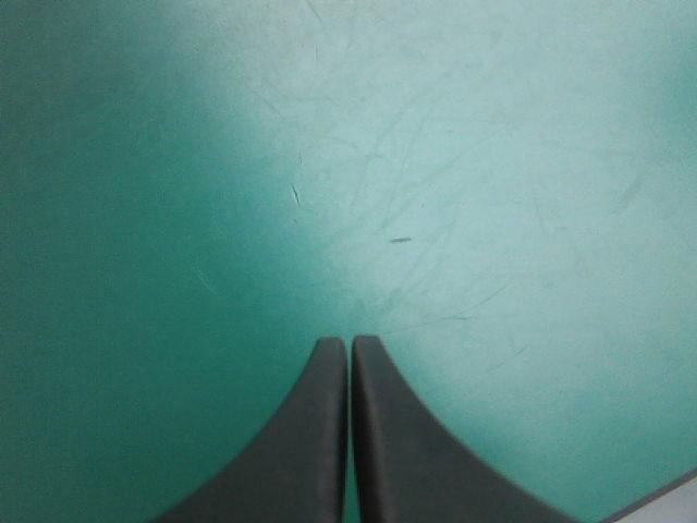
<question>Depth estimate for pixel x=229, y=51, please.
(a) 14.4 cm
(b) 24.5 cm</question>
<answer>b</answer>
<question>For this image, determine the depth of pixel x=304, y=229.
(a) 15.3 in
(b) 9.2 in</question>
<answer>b</answer>
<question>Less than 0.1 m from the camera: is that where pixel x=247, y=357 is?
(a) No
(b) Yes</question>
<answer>a</answer>
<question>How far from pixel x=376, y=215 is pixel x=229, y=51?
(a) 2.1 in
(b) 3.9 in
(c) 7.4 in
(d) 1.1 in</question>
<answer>b</answer>
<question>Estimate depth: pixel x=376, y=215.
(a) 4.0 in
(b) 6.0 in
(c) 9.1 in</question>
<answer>c</answer>
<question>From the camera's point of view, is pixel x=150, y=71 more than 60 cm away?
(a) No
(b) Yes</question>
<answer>a</answer>
